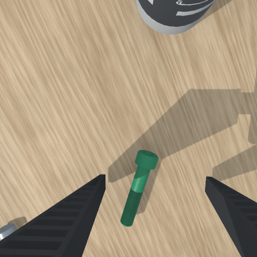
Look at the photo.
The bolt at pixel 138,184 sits 13 cm from the camera.
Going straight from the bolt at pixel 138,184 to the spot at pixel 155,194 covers 2 cm.
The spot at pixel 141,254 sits 16 cm from the camera.
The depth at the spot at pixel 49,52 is 13 cm.
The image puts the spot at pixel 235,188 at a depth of 14 cm.
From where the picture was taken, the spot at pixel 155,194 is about 15 cm away.
